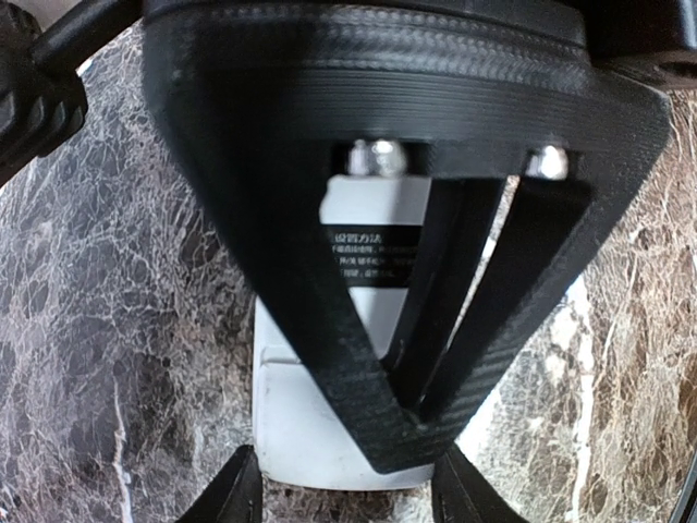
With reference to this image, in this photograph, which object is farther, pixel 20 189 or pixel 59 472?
pixel 20 189

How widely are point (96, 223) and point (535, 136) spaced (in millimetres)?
145

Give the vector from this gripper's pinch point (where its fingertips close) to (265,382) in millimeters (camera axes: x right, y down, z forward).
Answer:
(-22, -22, 3)

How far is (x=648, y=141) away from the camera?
1.50 inches

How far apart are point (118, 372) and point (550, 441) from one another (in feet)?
0.507

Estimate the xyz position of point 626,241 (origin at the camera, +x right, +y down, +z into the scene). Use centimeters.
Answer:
(11.1, -0.8, 11.5)

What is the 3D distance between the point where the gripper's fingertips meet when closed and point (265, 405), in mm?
27

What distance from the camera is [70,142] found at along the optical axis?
13.1cm

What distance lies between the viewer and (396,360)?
0.080 metres

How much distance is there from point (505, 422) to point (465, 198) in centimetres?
8.0

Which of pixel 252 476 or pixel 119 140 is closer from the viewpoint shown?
pixel 252 476

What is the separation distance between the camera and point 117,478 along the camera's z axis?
0.353 ft

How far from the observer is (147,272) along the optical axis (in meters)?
0.120

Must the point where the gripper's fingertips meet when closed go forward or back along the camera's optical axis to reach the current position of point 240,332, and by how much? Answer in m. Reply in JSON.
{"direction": "forward", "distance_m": 0.023}

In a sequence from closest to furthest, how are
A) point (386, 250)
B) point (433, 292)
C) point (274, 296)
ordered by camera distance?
point (274, 296)
point (433, 292)
point (386, 250)

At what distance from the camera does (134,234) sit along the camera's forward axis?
12.2 cm

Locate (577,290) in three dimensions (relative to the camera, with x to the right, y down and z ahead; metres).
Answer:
(0.084, 0.010, 0.113)

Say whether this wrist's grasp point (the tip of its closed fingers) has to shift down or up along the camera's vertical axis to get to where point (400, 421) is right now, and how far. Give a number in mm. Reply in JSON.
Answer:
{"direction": "up", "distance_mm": 26}

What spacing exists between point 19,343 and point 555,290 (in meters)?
0.186

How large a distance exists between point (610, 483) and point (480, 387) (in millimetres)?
108

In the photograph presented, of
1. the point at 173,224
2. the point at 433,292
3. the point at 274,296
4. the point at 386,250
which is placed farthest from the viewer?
the point at 173,224

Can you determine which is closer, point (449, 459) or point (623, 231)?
point (449, 459)

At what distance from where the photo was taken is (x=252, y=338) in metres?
0.115

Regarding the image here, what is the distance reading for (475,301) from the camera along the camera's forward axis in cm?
6.2

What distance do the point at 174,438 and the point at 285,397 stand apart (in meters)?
0.051

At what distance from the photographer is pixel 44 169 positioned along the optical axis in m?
0.129

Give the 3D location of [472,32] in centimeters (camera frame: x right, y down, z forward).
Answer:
(1.2, -2.2, 2.9)
